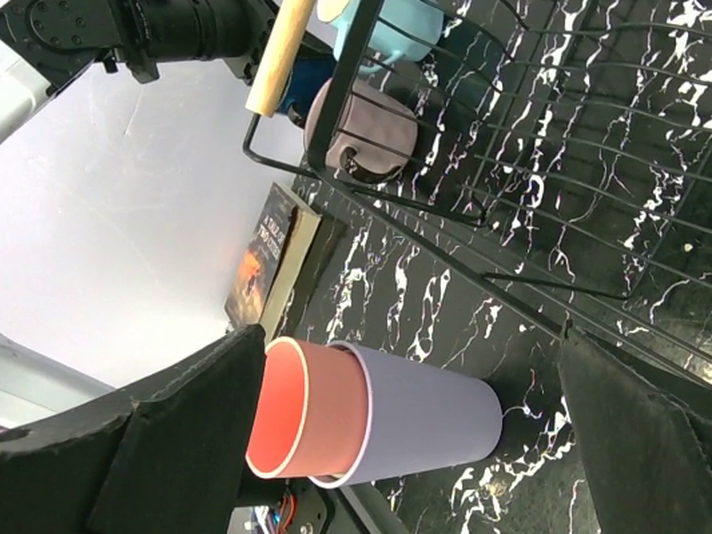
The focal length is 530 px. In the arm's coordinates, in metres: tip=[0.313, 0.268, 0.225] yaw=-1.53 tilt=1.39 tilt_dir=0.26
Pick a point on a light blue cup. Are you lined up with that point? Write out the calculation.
Light blue cup: at (410, 14)
Spot straight below the gripper: (711, 409)
Error right in the picture: about -0.160 m
Error up in the picture: about 0.385 m
Picture right, in the arm's axes = (cos(yaw), sin(yaw)) = (cos(-1.53), sin(-1.53)) = (0.041, -0.999)
Picture up, in the arm's axes = (-sin(yaw), cos(yaw)) = (0.999, 0.041)
Move = error right * picture right + error up * picture up = -0.160 * (0.041, -0.999) + 0.385 * (0.999, 0.041) = (0.378, 0.176) m
Goal = tip + move = (0.313, 0.268) + (0.378, 0.176) = (0.691, 0.444) m
Length of the move = sqrt(0.378^2 + 0.176^2) = 0.417 m
Lined up (within 0.02 m)? 0.417 >= 0.02, so no
